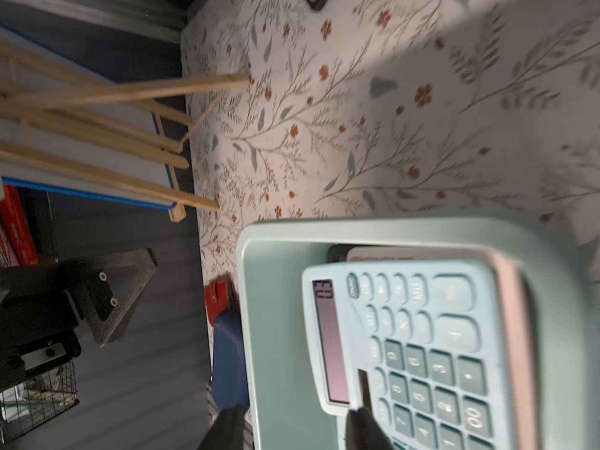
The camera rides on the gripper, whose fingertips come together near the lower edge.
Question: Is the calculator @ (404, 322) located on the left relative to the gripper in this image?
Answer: no

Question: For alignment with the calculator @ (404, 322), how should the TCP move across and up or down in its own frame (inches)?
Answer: It's 2.7 in right and 2.0 in down in the gripper's frame.

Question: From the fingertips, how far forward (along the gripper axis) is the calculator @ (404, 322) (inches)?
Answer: About 4.1 in, forward only.

